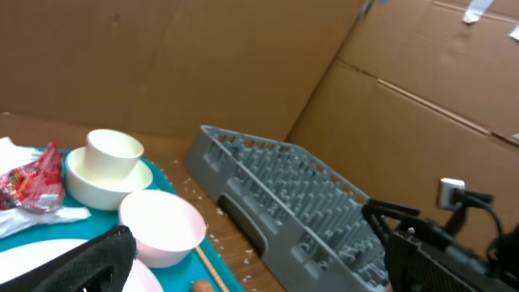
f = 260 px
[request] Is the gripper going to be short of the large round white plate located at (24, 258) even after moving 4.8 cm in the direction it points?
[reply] yes
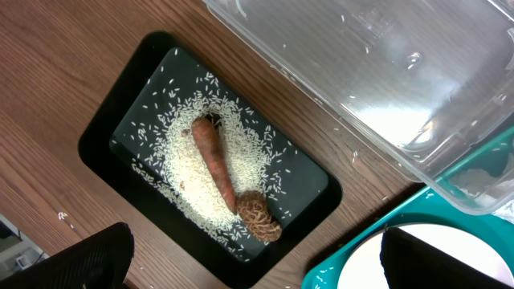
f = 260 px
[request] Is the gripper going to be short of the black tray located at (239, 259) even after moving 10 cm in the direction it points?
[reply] yes
